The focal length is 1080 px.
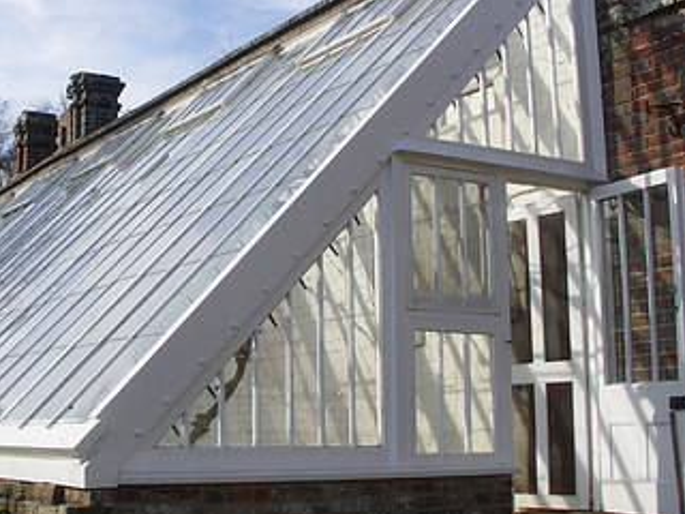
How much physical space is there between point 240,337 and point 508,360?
6.26ft

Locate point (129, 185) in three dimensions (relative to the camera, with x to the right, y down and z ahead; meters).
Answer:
(-2.07, -0.70, 10.34)

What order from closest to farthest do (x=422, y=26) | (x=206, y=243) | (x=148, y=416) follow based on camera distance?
(x=148, y=416) → (x=206, y=243) → (x=422, y=26)

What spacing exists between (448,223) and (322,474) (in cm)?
234

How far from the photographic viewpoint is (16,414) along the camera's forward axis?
20.7 ft

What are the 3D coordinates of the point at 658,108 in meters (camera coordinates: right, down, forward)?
(2.05, -0.97, 7.28)

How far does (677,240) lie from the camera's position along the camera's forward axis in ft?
22.5

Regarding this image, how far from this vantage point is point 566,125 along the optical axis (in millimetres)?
7671

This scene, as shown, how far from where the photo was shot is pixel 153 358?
5.53 m

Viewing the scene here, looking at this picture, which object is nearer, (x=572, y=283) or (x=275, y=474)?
(x=275, y=474)

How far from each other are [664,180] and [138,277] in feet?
11.1

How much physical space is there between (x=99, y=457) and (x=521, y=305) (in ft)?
12.8

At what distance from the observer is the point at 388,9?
29.3 feet

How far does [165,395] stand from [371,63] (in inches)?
128

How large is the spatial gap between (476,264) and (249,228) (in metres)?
2.00

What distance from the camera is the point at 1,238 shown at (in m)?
13.7

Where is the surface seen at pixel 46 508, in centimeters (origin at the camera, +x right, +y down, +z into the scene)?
(-156, 132, 558)

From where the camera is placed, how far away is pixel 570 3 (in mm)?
7699

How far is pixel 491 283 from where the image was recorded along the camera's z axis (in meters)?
6.91

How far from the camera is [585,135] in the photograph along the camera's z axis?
24.8 ft

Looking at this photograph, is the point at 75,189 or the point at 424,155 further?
the point at 75,189

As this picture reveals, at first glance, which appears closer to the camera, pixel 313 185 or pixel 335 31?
pixel 313 185

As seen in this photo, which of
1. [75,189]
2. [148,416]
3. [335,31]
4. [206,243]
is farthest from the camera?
[75,189]
